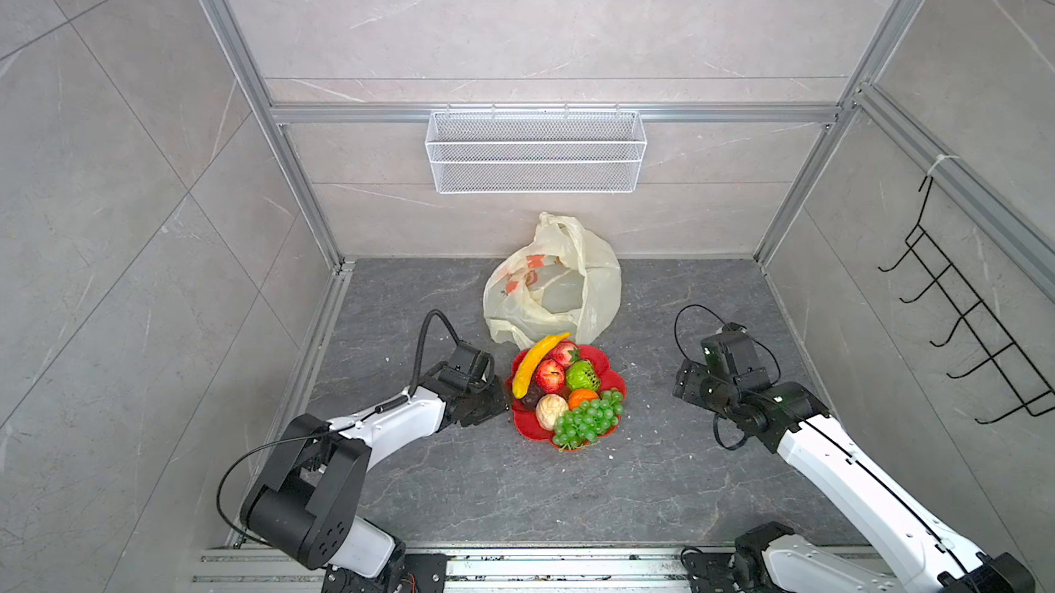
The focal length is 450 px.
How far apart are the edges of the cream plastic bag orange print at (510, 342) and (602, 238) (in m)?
0.365
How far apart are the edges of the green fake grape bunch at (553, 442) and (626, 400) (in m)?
0.162
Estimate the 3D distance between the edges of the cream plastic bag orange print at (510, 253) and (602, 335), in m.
0.301
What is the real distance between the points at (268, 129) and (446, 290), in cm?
51.9
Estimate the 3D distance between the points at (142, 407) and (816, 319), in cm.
133.7
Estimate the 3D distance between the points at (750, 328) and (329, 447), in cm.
97.3
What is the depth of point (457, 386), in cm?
71.7
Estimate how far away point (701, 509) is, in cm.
82.8
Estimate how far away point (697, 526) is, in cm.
80.8
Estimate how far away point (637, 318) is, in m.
1.107
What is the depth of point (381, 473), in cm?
86.4
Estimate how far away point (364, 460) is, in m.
0.461
